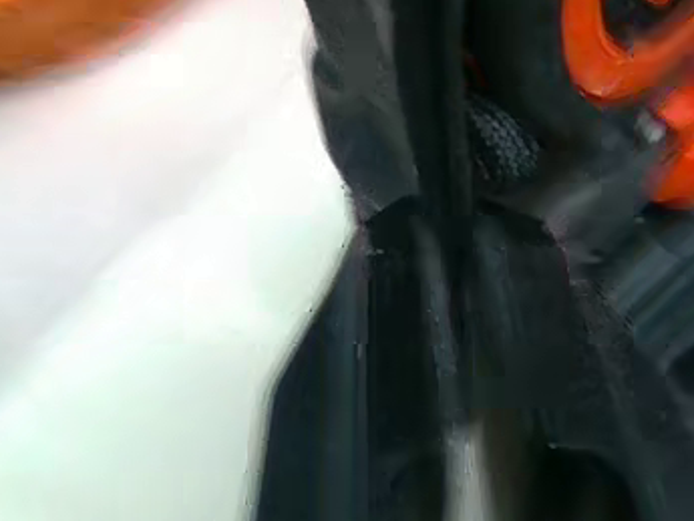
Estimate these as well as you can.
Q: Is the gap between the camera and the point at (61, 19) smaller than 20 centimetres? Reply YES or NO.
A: NO
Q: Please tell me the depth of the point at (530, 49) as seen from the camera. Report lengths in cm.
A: 7.3 centimetres
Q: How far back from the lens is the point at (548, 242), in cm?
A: 8.0 centimetres
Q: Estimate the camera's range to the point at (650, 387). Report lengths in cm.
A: 6.7 centimetres
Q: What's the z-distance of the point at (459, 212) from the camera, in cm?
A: 8.2 centimetres
